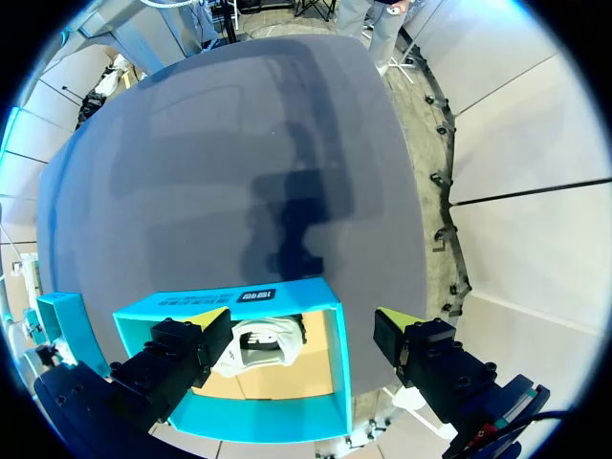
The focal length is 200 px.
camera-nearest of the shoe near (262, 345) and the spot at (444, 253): The shoe near (262, 345)
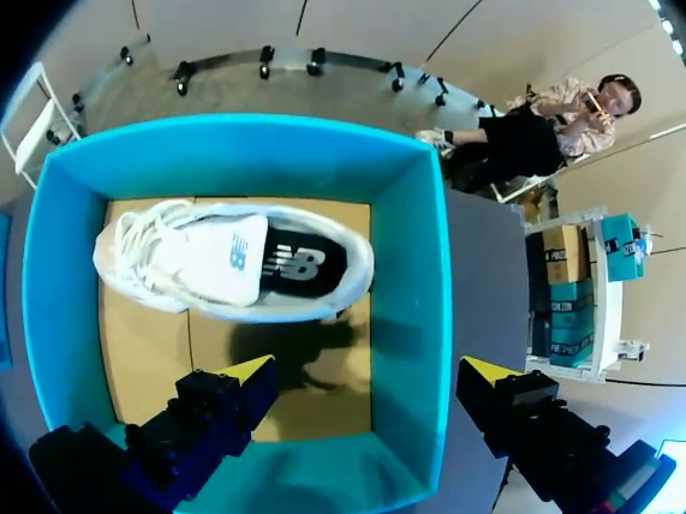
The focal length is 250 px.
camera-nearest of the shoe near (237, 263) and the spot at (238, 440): The spot at (238, 440)
